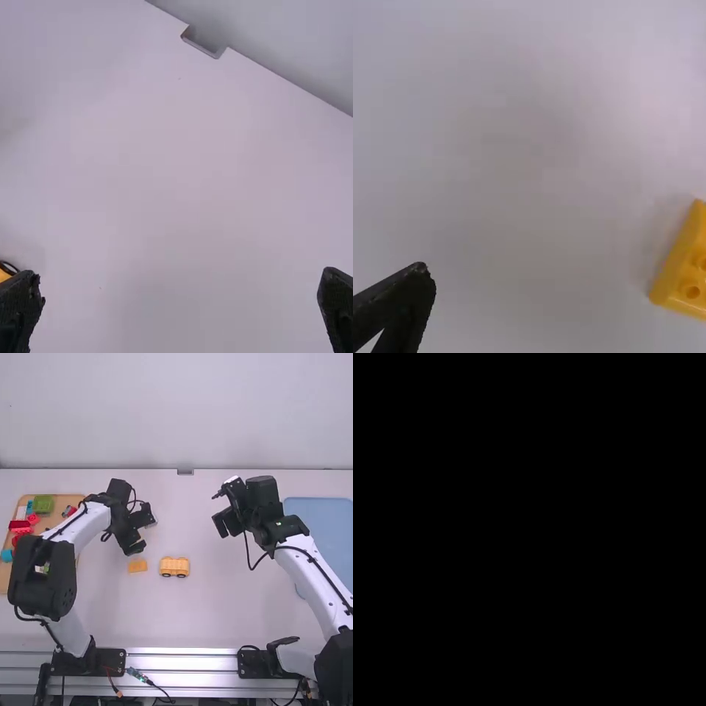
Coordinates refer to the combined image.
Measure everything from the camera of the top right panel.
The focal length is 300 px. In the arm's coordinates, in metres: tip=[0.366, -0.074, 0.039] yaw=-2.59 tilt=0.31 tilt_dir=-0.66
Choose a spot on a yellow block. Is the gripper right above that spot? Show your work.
Yellow block: pixel (705, 261)
Where the gripper would land: (589, 213)
Error right in the image ≈ 0.057 m
Error up in the image ≈ -0.016 m
Image right, in the arm's axes = (cos(yaw), sin(yaw)) = (cos(-2.59), sin(-2.59)) = (-0.852, -0.524)
Image up, in the arm's axes = (-sin(yaw), cos(yaw)) = (0.524, -0.852)
Move = error right * image right + error up * image up = 0.057 * (-0.852, -0.524) + (-0.016) * (0.524, -0.852) = (-0.057, -0.016) m
Target = tip + move = (0.366, -0.074) + (-0.057, -0.016) = (0.309, -0.090) m
Distance to move = sqrt((-0.057)^2 + (-0.016)^2) = 0.059 m
Lined up (within 0.02 m)? 0.059 >= 0.02, so no
